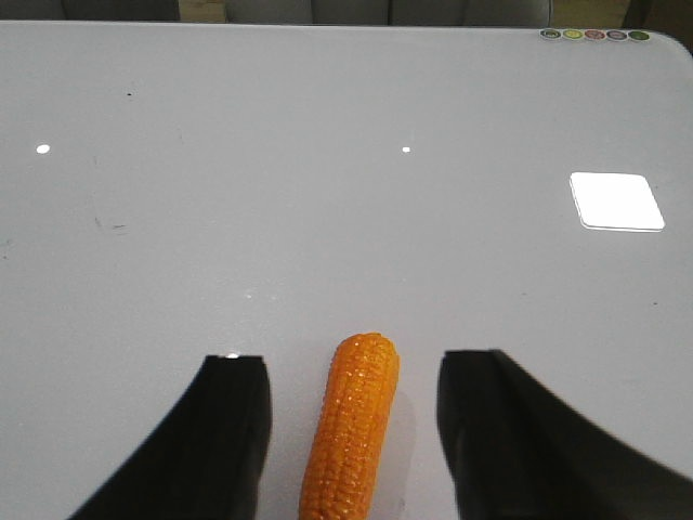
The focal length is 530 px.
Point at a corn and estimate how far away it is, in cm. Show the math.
Location: (340, 476)
Opposite edges: (320, 422), (383, 435)
Size in the image = √((383 − 320)² + (435 − 422)²) = 64 px
Real size ≈ 3.8 cm
Distance from the camera = focal length × real size ÷ size in the image = 530 × 3.8 ÷ 64 = 31.5 cm
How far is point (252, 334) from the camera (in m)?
0.402
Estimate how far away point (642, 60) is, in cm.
68.3
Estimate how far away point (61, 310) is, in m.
0.418
